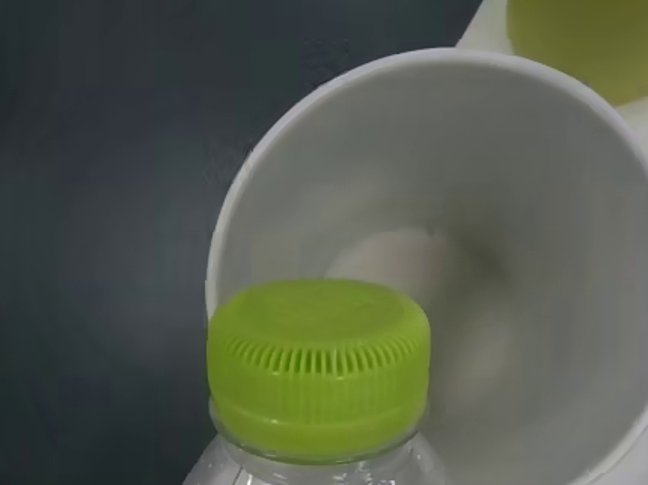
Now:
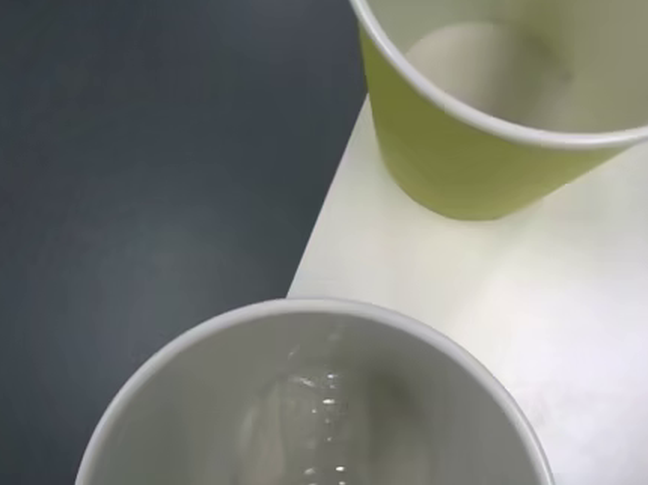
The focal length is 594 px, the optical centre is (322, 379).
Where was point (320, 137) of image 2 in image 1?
hidden
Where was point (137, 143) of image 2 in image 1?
[224, 54]
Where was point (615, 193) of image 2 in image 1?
out of view
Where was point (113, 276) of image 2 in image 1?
[180, 183]
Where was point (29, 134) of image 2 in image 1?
[118, 31]
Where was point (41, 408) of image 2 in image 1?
[89, 304]
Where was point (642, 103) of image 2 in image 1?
out of view
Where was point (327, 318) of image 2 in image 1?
[489, 83]
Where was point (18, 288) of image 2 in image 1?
[85, 182]
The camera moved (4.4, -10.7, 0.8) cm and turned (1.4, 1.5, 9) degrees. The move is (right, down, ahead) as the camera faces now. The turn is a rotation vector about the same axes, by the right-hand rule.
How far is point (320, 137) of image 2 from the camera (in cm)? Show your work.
Same point in image 1: hidden, so can't triangulate
Depth by eye ≈ 109.3 cm
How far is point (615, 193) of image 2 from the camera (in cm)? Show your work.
Same point in image 1: out of view, so can't triangulate
Depth by eye ≈ 46.1 cm
